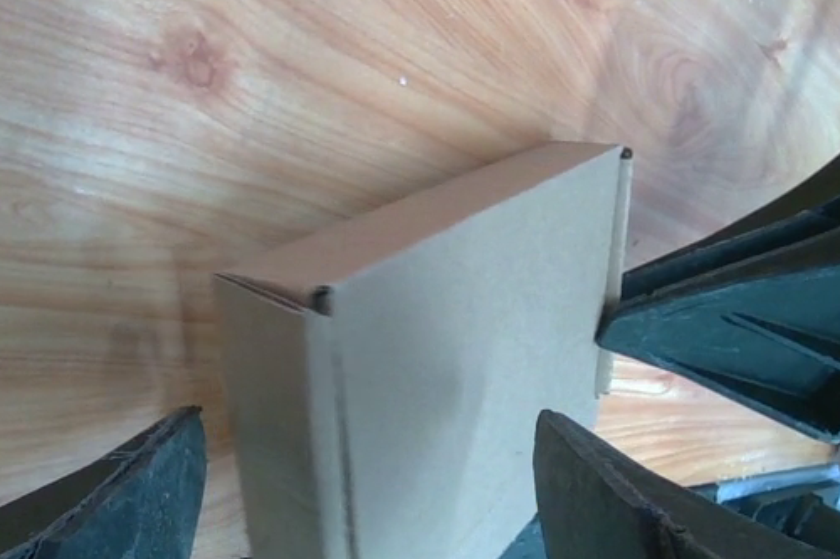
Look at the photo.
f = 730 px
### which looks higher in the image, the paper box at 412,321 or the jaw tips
The paper box at 412,321.

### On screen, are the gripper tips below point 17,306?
Yes.

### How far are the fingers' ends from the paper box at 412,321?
Roughly 24 millimetres.

